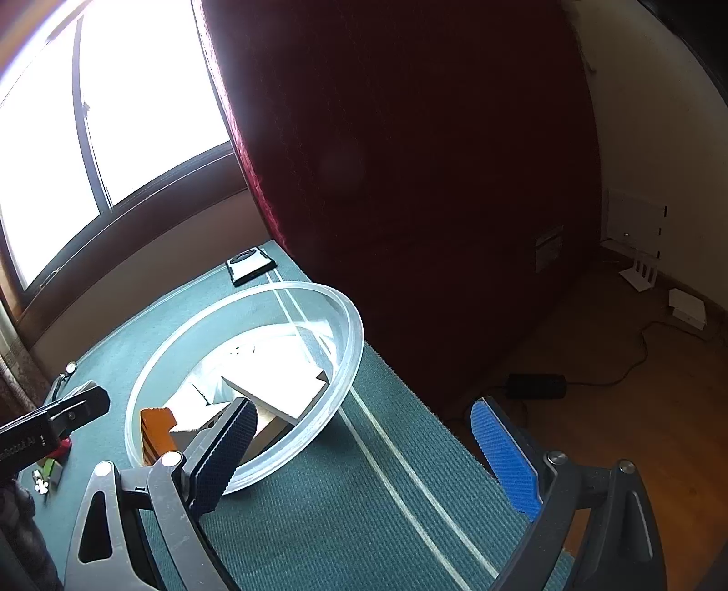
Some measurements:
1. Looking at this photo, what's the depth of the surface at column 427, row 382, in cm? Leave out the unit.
80.0
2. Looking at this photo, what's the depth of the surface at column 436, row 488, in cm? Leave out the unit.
12.4
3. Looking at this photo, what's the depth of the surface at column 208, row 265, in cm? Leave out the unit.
66.1
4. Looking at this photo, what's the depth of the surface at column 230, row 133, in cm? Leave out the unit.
48.1
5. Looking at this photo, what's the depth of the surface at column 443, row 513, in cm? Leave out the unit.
11.2
